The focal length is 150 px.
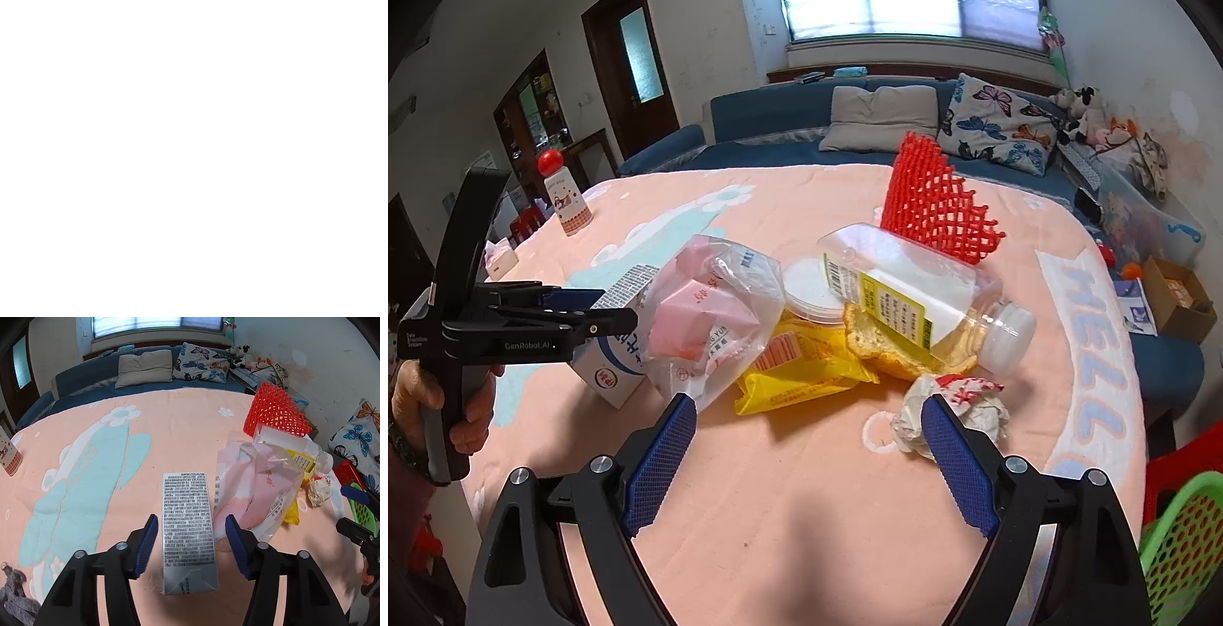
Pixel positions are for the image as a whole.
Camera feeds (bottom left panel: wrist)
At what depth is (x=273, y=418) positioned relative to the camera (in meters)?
0.238

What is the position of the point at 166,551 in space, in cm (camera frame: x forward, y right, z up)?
(9.3, -1.7, -5.6)

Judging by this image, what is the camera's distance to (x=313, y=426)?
85.2cm

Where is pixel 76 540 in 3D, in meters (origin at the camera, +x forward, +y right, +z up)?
(0.144, -0.156, -0.091)

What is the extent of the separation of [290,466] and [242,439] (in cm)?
15.7

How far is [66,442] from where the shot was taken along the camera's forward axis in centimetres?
25.4

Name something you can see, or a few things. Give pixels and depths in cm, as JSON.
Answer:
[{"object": "blue sofa", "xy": [94, 375], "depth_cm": 116.9}, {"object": "silver carton", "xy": [188, 528], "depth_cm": 10.5}]

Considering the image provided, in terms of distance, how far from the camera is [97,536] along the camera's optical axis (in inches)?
6.02

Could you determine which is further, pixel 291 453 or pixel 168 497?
pixel 291 453

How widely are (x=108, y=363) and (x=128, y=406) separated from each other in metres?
1.494

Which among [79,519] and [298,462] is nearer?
[79,519]

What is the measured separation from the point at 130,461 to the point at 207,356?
1.665 m

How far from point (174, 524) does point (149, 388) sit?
4.519ft

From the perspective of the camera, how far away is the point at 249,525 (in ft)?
0.407

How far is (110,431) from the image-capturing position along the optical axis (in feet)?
0.900

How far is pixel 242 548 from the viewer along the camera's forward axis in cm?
7.5

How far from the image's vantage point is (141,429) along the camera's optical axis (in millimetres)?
280

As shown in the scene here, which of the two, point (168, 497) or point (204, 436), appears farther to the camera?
point (204, 436)
